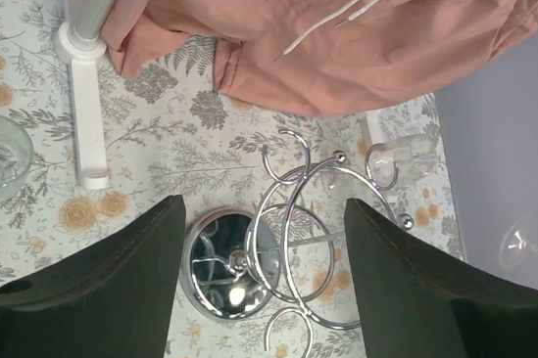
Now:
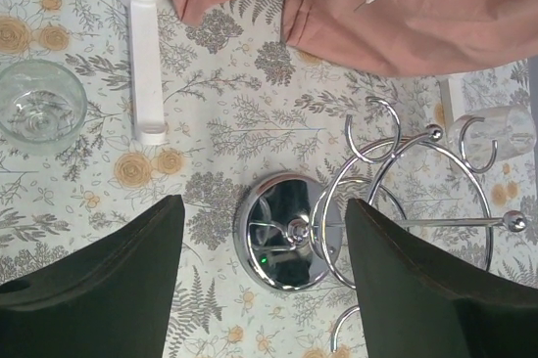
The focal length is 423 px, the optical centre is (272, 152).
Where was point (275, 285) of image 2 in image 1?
[222, 314]
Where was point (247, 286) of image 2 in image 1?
[194, 318]
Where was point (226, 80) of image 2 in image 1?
[165, 127]
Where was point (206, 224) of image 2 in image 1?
hidden
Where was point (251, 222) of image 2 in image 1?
[194, 258]
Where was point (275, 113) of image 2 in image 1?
[212, 155]
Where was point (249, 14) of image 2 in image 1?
[183, 67]
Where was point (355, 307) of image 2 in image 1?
[299, 330]
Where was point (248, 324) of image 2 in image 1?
[197, 355]
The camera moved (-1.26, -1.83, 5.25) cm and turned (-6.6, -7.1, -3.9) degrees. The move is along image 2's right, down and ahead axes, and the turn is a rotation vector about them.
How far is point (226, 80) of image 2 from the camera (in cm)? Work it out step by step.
Match in image 1: (165, 127)
Lens distortion: small
Corrected for the turn = (165, 127) rotated by (6.6, 7.1, 3.9) degrees = (222, 73)
Parallax in y = 73 - 80 = -7 px, too small to triangulate
Depth ~ 52.3 cm
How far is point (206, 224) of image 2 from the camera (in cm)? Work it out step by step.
Match in image 1: hidden, so can't triangulate
Depth ~ 48.7 cm
